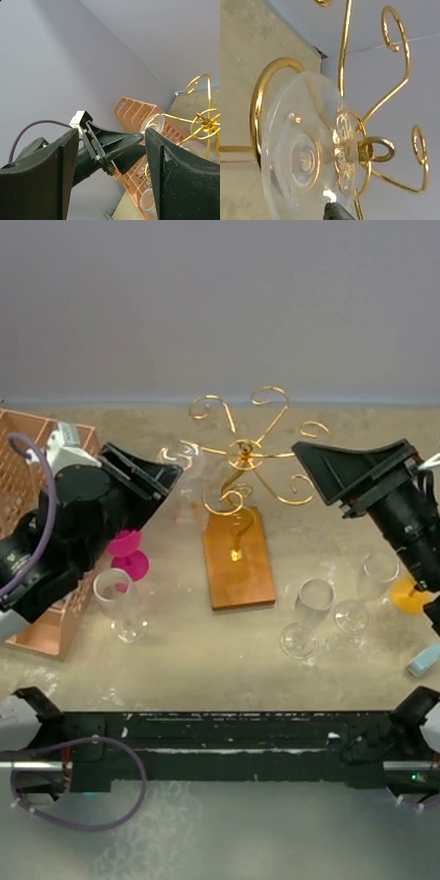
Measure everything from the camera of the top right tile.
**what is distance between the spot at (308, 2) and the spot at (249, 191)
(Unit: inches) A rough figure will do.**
16 inches

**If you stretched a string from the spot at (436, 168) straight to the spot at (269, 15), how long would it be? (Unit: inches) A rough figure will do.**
17 inches

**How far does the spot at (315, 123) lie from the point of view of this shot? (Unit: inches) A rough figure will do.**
7 inches

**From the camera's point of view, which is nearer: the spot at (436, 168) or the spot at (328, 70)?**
The spot at (436, 168)

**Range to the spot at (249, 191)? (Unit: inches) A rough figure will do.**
26 inches

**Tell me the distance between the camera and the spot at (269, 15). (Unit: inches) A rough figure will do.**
31 inches

